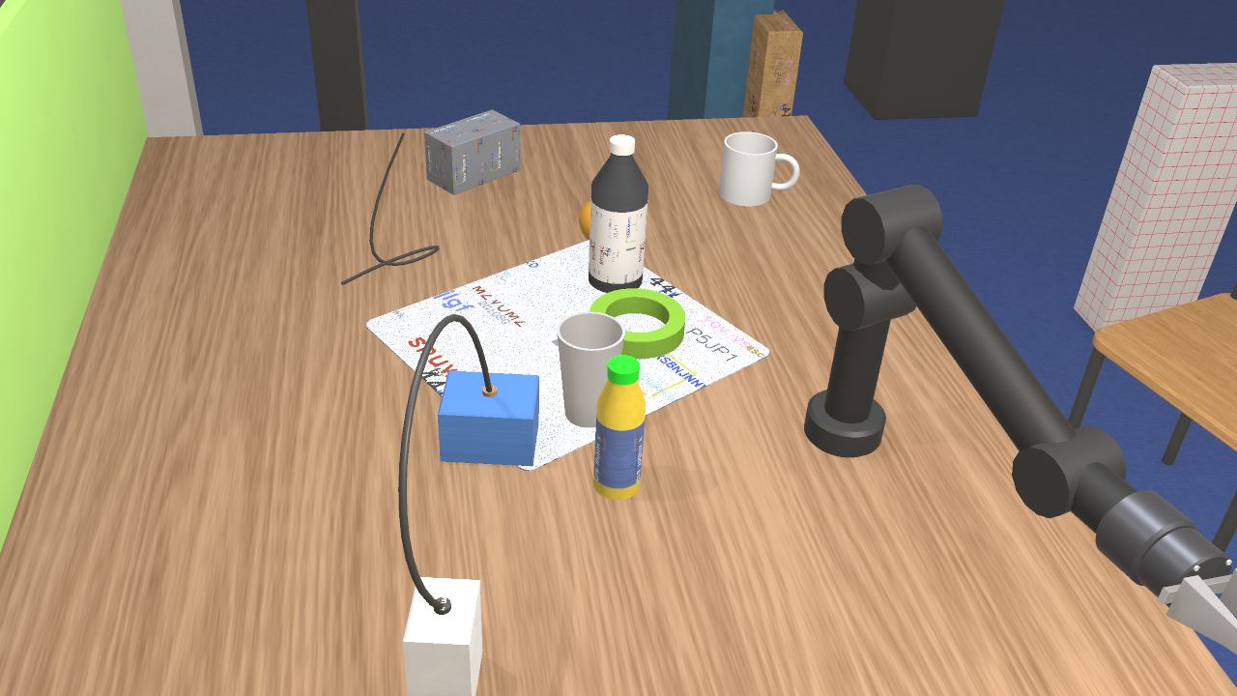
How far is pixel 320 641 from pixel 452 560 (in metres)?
0.141

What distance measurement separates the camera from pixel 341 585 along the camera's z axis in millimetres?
1025

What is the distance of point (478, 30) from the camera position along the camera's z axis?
15.769ft

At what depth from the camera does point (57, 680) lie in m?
0.929

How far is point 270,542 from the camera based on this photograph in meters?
1.064

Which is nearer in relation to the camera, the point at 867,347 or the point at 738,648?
the point at 738,648

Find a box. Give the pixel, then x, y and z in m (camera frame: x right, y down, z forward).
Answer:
(473, 151), at (-0.206, -0.279, 1.622)

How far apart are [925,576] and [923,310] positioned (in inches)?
9.76

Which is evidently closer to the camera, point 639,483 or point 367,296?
point 639,483

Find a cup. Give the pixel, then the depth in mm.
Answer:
(587, 362), 1159 mm

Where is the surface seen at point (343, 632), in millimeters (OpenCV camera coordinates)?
(-236, 244, 981)

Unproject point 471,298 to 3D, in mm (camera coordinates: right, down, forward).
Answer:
(-182, -62, 1415)

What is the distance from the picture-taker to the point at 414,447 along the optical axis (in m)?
1.183

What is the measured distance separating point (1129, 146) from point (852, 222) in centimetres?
218.5

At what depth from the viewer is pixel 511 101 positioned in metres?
4.226

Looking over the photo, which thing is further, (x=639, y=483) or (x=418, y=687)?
(x=639, y=483)

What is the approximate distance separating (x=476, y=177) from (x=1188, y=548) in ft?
3.555

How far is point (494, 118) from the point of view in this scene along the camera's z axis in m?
1.673

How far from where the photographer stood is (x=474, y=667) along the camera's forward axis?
2.996ft
